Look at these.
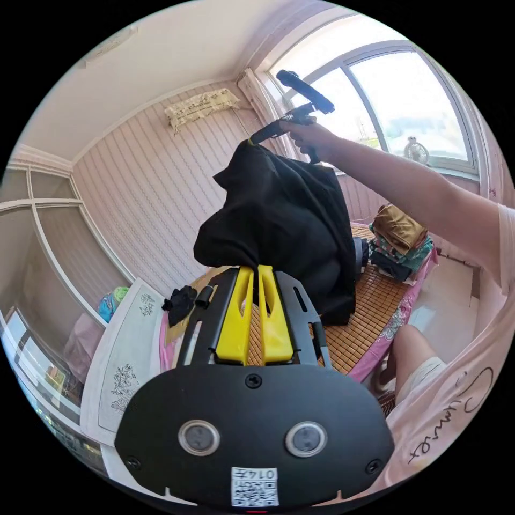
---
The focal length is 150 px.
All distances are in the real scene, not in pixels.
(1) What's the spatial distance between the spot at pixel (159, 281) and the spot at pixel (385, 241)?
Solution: approximately 9.1 feet
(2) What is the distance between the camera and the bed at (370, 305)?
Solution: approximately 2.5 feet
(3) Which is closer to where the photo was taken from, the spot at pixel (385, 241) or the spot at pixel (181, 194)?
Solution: the spot at pixel (385, 241)
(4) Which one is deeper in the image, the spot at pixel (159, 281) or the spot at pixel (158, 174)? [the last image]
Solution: the spot at pixel (159, 281)
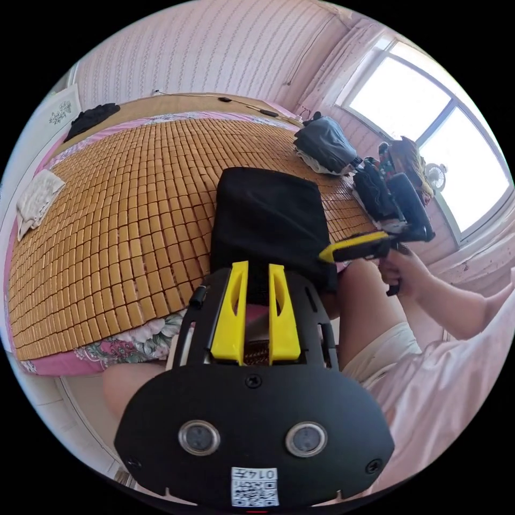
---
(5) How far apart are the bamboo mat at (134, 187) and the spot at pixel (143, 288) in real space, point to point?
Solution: approximately 1.1 feet
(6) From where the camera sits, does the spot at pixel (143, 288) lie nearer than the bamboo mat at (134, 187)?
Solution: yes
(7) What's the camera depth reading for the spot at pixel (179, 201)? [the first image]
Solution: approximately 6.1 feet
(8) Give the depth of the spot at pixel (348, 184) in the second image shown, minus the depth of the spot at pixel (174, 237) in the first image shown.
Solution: -4.1 feet
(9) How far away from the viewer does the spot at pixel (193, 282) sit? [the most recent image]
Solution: approximately 1.0 feet
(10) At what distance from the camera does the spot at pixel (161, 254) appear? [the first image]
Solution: approximately 6.6 feet
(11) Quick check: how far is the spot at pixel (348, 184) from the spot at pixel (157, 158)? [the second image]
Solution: approximately 3.3 feet
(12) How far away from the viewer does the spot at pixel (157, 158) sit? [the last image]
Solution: approximately 1.3 feet
